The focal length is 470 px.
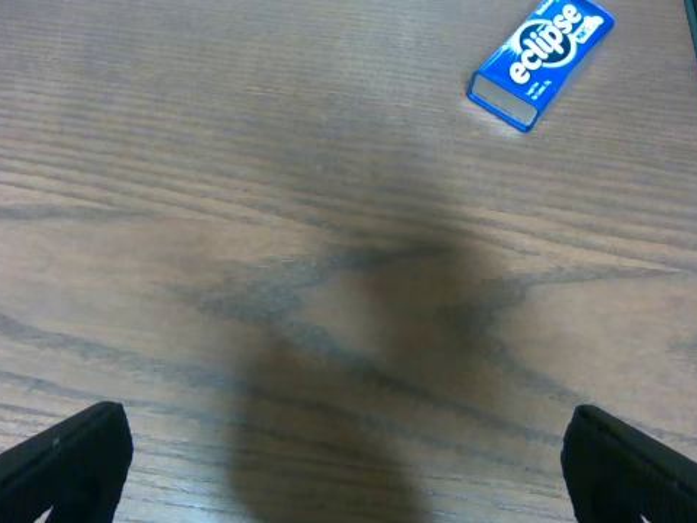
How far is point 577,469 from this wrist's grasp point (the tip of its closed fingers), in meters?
0.046

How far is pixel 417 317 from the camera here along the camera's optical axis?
20.6cm

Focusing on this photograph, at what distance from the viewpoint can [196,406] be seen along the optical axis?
19.2 centimetres

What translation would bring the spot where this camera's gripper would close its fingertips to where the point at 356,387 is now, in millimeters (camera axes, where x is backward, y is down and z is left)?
(-100, 18, -5)

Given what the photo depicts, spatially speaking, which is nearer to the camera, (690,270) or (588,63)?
(690,270)

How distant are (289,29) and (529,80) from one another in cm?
13.5

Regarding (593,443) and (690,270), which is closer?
(593,443)

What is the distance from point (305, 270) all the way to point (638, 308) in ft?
0.487

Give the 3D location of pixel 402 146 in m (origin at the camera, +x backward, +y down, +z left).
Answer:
(-0.239, -0.058, -0.027)

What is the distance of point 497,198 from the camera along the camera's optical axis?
228 mm

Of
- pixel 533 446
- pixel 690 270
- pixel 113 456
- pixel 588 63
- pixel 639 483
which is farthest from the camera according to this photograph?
pixel 588 63

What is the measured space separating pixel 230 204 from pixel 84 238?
69 mm

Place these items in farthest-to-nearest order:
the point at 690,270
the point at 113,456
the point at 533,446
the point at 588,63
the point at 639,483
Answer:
1. the point at 588,63
2. the point at 690,270
3. the point at 533,446
4. the point at 113,456
5. the point at 639,483

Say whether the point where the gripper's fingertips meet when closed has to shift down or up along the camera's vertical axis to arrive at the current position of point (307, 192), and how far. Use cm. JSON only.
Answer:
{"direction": "up", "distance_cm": 6.7}

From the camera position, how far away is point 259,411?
19.1 centimetres

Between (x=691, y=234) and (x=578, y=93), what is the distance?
91 millimetres

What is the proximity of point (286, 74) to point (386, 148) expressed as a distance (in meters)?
0.071

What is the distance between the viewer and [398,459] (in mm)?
185

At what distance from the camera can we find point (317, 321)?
0.205 m

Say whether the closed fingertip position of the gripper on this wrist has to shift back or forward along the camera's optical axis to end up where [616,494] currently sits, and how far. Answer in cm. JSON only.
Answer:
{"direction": "back", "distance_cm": 1.8}

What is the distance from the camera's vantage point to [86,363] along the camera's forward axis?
0.648ft

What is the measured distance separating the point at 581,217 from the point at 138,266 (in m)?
0.208

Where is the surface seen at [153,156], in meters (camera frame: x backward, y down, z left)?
(-0.235, -0.053, 0.098)

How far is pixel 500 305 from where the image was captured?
0.208m

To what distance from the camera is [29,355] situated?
0.199 m

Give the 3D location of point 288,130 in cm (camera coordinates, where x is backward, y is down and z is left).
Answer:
(-24.2, -6.7, 3.1)

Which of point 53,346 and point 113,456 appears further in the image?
point 53,346
